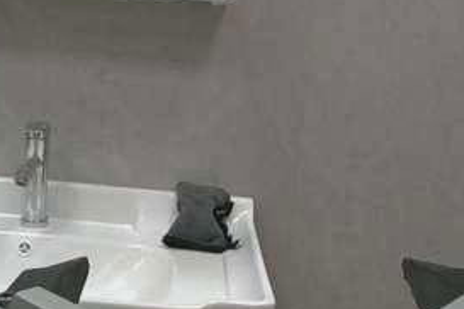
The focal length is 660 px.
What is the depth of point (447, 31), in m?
1.243
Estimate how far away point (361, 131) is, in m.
1.264
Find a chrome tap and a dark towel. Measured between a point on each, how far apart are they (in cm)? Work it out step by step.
Chrome tap: at (31, 180), depth: about 118.4 cm
Dark towel: at (198, 228), depth: about 114.4 cm
Difference in the image plane: about 31.0 cm
Depth difference = 118.4 - 114.4 = 4.0 cm
Distance = sqrt(difference in the image plane^2 + depth difference^2) = sqrt(31.0^2 + 4.0^2) = 31.3 cm
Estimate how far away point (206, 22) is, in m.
1.234
